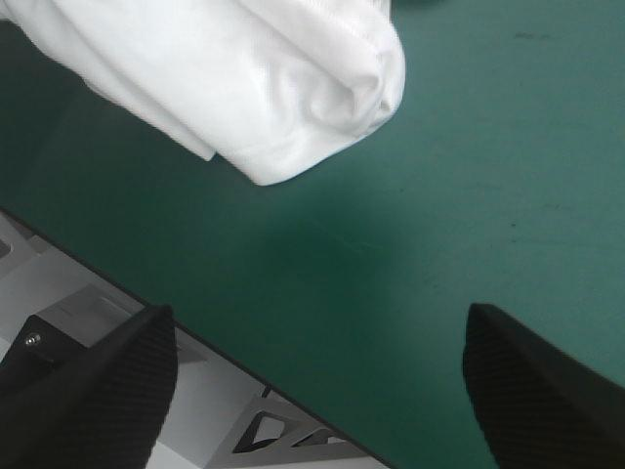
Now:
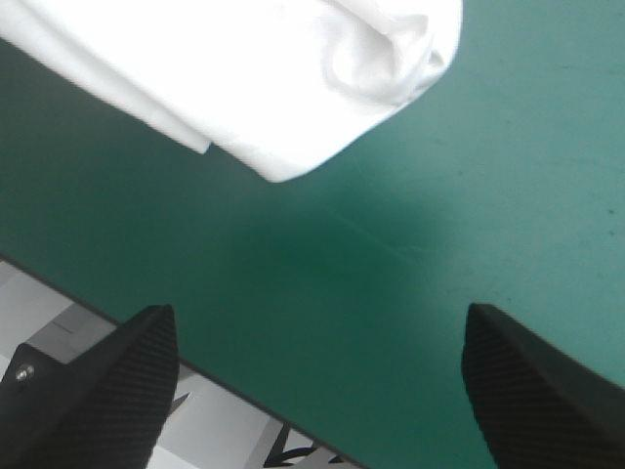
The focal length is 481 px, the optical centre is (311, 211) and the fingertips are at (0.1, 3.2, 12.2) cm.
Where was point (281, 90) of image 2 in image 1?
[270, 119]
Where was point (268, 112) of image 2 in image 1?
[259, 133]
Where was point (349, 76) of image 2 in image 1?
[322, 114]
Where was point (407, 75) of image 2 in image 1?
[364, 116]
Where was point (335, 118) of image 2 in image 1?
[310, 143]
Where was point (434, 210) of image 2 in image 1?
[382, 216]
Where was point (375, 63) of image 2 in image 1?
[340, 107]
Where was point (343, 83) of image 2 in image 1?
[317, 119]
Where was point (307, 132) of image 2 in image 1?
[288, 150]
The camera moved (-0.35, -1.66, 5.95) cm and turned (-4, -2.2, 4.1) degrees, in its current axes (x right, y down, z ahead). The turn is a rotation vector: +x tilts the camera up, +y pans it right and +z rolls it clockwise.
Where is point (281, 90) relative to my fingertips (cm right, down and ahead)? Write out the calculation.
Match in image 1: (270, 119)
Lens distortion: small
Corrected for the turn = (270, 119) rotated by (4, 2.2, -4.1) degrees = (280, 87)
Shift in y = 87 - 90 = -3 px, too small to triangulate
Estimated depth ≈ 17.1 cm
Right of the camera = (x - centre x) · depth / focal length = (281 - 311) · 17.1 / 481 = -1.1 cm
Down from the camera = (y - centre y) · depth / focal length = (90 - 211) · 17.1 / 481 = -4.3 cm
From the fingertips = (right, down, depth) - fingertips = (-1.1, -4.3, 17.1) - (0.1, 3.2, 12.2) = (-1.2, -7.5, 4.9) cm
Is that point where the fingertips would close? no
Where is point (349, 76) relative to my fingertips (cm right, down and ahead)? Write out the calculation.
Match in image 1: (322, 114)
Lens distortion: small, but the point shifts too little to triangulate reliably
Estimated depth ≈ 17.6 cm
Right of the camera = (x - centre x) · depth / focal length = (349 - 311) · 17.6 / 481 = 1.4 cm
Down from the camera = (y - centre y) · depth / focal length = (76 - 211) · 17.6 / 481 = -4.9 cm
From the fingertips = (right, down, depth) - fingertips = (1.4, -4.9, 17.6) - (0.1, 3.2, 12.2) = (1.3, -8.1, 5.4) cm
Is that point where the fingertips would close? no
